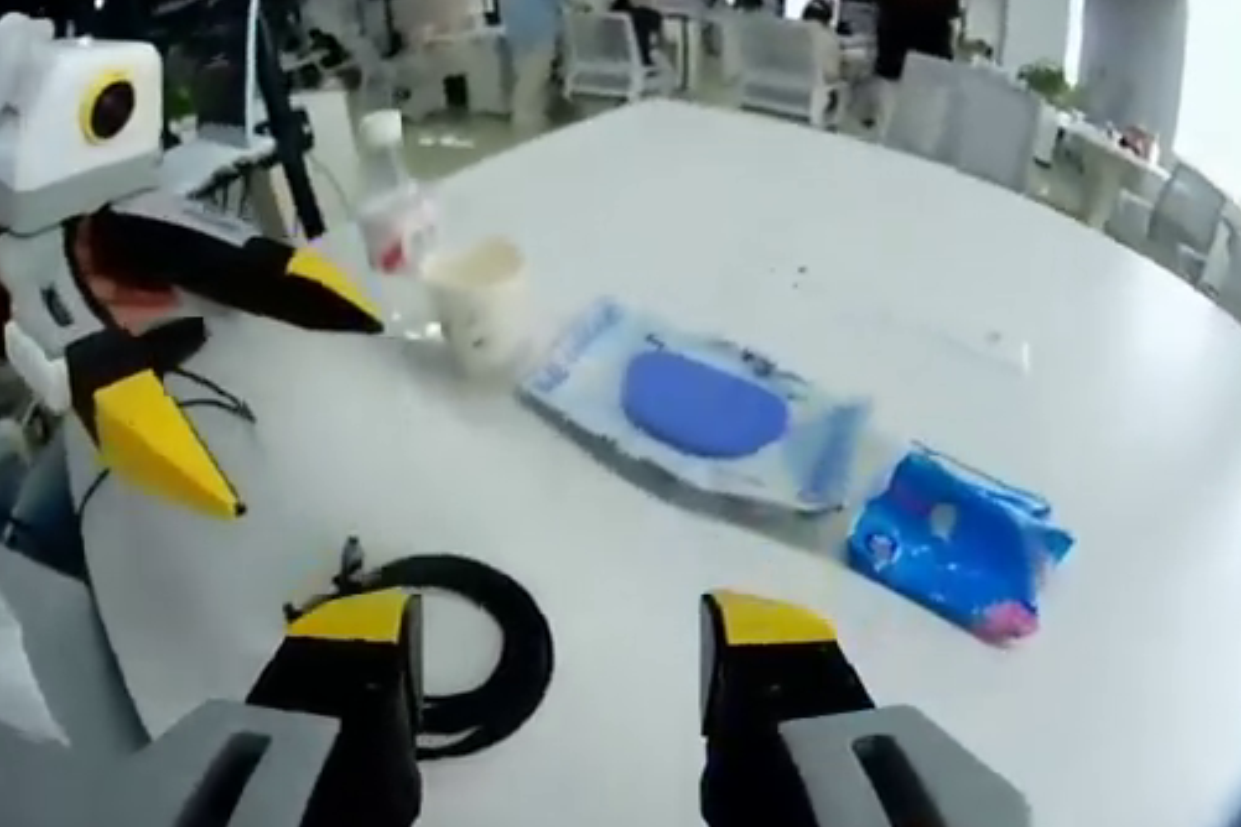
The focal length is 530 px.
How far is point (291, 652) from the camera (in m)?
0.072
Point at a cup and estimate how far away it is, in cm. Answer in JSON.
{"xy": [479, 290], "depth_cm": 31.3}
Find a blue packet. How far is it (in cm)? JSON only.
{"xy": [957, 538], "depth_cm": 20.7}
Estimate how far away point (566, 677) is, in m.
0.202
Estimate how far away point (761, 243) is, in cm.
48.6
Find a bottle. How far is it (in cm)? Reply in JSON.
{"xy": [397, 216], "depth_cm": 34.0}
